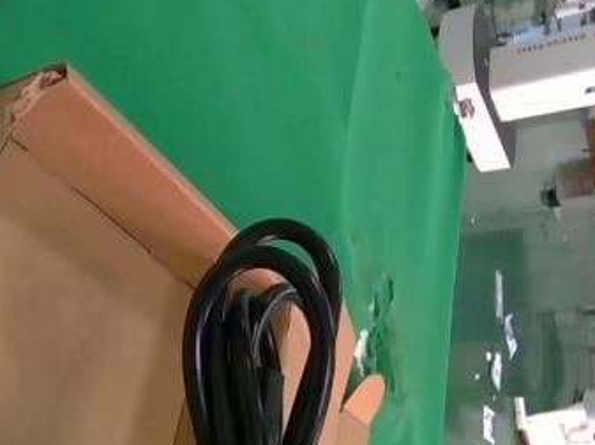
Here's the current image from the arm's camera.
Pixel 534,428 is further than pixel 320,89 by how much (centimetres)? 310.9
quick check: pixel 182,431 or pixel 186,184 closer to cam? pixel 186,184
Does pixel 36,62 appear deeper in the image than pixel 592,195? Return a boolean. false
